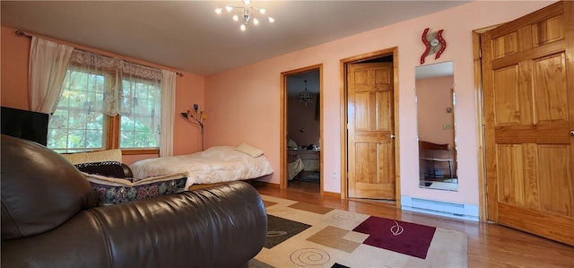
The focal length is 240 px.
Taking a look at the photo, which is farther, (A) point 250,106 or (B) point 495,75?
(A) point 250,106

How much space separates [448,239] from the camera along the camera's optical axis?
2.03 metres

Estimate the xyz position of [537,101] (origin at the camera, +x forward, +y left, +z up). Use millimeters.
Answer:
(2193, -2286, 294)

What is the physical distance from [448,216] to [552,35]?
1.97 metres

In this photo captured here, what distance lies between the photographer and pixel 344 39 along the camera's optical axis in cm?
364

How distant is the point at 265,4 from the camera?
271cm

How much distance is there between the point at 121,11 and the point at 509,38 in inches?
167

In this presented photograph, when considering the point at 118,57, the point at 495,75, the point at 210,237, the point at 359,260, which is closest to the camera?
the point at 210,237

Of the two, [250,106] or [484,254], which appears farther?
[250,106]

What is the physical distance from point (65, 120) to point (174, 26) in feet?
7.64

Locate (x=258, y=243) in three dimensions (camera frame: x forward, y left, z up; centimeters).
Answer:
(112, 13, -51)

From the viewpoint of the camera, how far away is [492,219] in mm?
2508

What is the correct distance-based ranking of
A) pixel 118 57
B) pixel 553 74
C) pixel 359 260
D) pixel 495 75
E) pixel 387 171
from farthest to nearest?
pixel 118 57, pixel 387 171, pixel 495 75, pixel 553 74, pixel 359 260

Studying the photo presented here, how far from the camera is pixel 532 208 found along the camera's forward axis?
219 centimetres

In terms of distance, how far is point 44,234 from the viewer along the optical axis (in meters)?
0.62

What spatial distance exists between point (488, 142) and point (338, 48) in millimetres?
2259

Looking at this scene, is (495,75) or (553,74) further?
(495,75)

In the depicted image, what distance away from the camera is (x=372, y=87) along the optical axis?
3625mm

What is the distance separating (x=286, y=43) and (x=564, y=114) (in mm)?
3226

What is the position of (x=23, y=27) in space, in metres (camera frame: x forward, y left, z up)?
(3.27, 3.58, 1.45)

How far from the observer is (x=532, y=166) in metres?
2.23

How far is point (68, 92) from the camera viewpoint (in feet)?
12.3

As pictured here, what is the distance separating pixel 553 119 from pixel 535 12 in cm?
100
